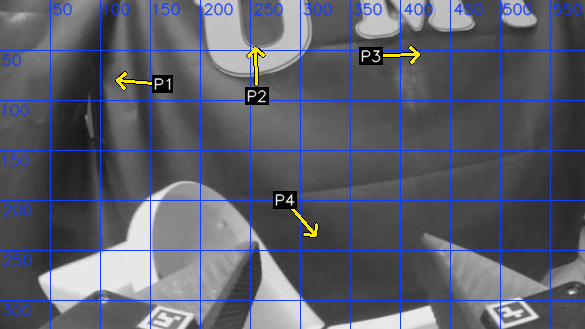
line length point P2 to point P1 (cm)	37.2
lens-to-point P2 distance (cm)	67.8
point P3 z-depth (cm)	66.3
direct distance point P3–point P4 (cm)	57.9
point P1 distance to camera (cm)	65.5
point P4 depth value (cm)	72.5
